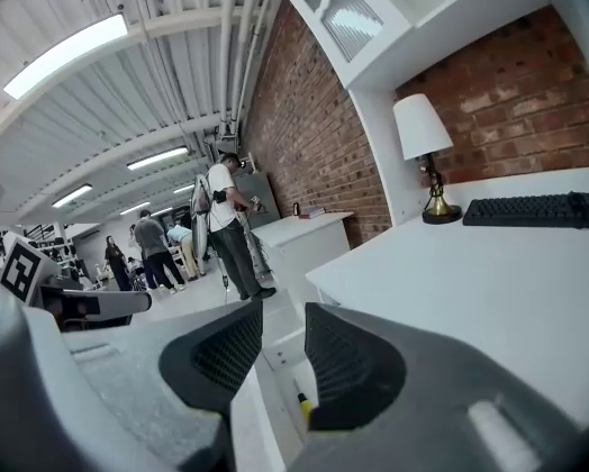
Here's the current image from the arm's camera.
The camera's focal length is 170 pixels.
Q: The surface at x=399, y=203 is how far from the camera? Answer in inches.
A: approximately 21.2 inches
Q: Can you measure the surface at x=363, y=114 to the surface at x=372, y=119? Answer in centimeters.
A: approximately 4.1 centimeters
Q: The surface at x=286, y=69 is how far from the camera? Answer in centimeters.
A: approximately 104.9 centimeters
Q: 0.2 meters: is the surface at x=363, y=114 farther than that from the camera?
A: yes
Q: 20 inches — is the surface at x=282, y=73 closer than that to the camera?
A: no
